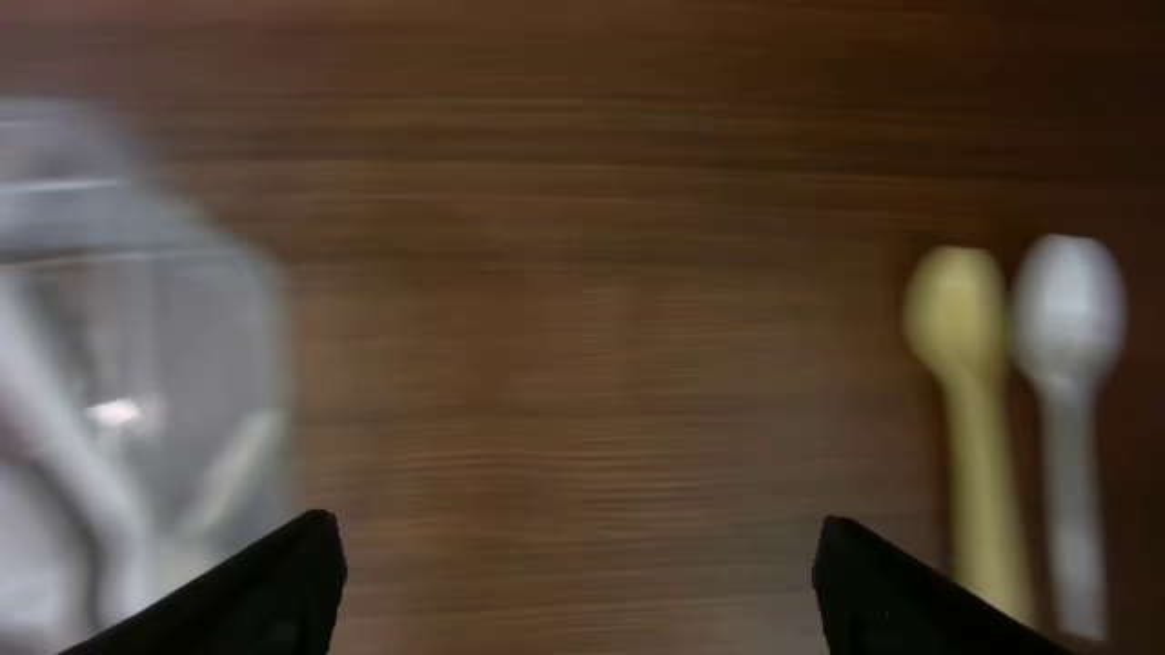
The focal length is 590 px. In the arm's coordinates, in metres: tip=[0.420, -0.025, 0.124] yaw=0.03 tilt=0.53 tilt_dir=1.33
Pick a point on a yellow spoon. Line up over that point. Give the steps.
Yellow spoon: pixel (956, 321)
Going straight down, the gripper lands at: (524, 444)
Gap right in the image ≈ 0.175 m
Gap up in the image ≈ 0.049 m
Image right, in the arm's axes = (cos(yaw), sin(yaw)) = (cos(0.03), sin(0.03)) = (1.000, 0.030)
Image up, in the arm's axes = (-sin(yaw), cos(yaw)) = (-0.030, 1.000)
Move = gap right × image right + gap up × image up = 0.175 × (1.000, 0.030) + 0.049 × (-0.030, 1.000) = (0.174, 0.054) m
New position = tip + move = (0.420, -0.025) + (0.174, 0.054) = (0.594, 0.029) m
Length of the move = √(0.174² + 0.054²) = 0.182 m
Already lined up (within 0.02 m)? 0.182 ≥ 0.02, so no
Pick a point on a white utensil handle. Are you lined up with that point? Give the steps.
White utensil handle: pixel (1069, 444)
Going straight down, the gripper lands at: (524, 444)
Gap right in the image ≈ 0.233 m
Gap up in the image ≈ -0.004 m
Image right, in the arm's axes = (cos(yaw), sin(yaw)) = (cos(0.03), sin(0.03)) = (1.000, 0.030)
Image up, in the arm's axes = (-sin(yaw), cos(yaw)) = (-0.030, 1.000)
Move = gap right × image right + gap up × image up = 0.233 × (1.000, 0.030) + (-0.004) × (-0.030, 1.000) = (0.233, 0.003) m
New position = tip + move = (0.420, -0.025) + (0.233, 0.003) = (0.653, -0.022) m
Length of the move = √(0.233² + 0.003²) = 0.233 m
Lined up (within 0.02 m)? 0.233 ≥ 0.02, so no
